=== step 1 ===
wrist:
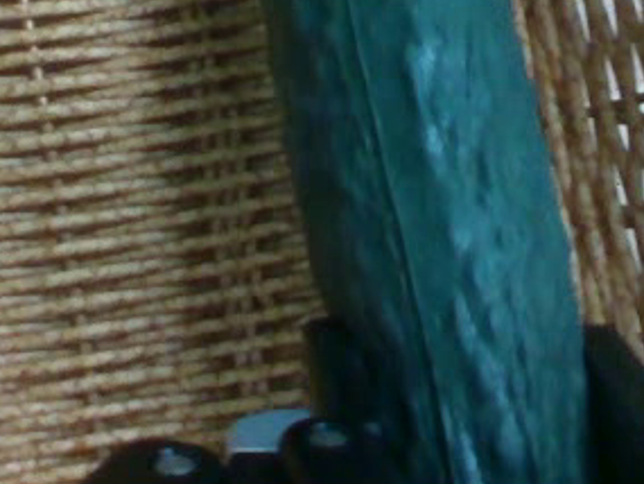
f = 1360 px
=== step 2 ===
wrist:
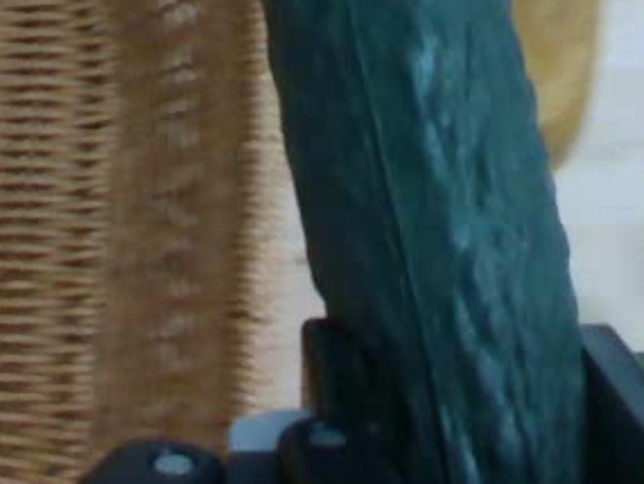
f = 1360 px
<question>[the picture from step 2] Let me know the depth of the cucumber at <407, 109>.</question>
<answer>150 mm from the camera.</answer>
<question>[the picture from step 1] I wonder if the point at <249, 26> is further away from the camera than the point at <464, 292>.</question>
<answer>yes</answer>
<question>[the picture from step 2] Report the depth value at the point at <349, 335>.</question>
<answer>About 157 mm from the camera.</answer>
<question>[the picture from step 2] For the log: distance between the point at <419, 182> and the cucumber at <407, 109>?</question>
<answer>Straight line: 8 mm.</answer>
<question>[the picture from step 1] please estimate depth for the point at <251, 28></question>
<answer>It's 260 mm away.</answer>
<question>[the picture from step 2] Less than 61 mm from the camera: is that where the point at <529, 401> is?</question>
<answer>no</answer>
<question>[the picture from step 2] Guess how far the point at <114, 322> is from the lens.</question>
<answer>387 mm or so.</answer>
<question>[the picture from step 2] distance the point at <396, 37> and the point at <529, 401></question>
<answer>I get 42 mm.</answer>
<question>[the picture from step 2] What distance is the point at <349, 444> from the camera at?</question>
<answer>I'd estimate 136 mm.</answer>
